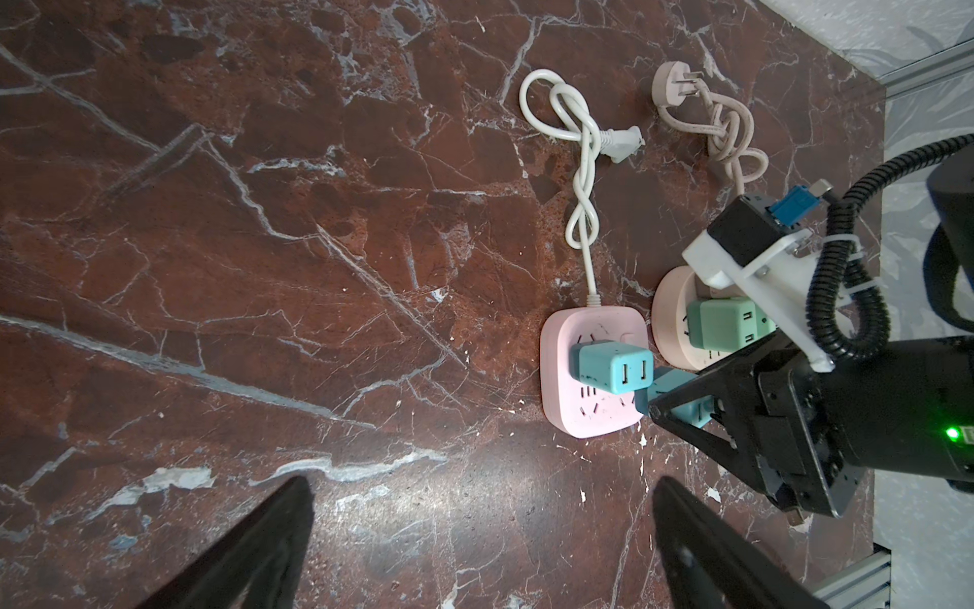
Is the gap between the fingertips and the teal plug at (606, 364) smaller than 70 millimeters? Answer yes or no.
No.

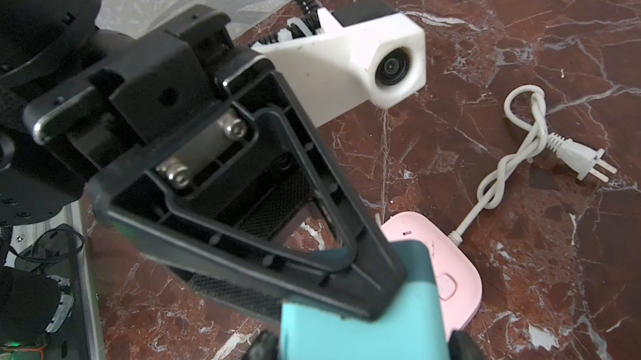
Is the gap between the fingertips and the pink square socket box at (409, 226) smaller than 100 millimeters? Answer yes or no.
No.

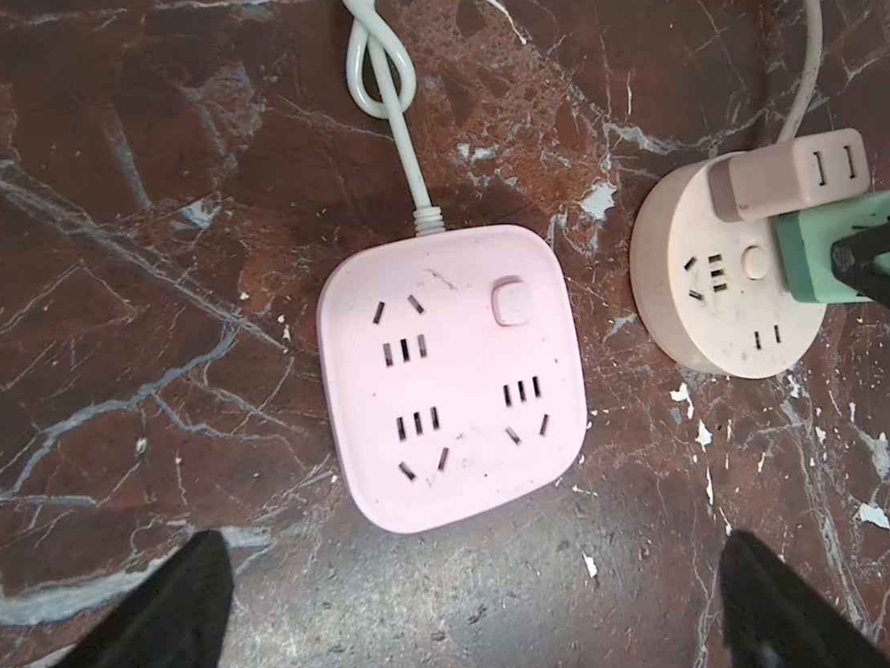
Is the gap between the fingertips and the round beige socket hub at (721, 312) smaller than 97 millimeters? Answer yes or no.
No.

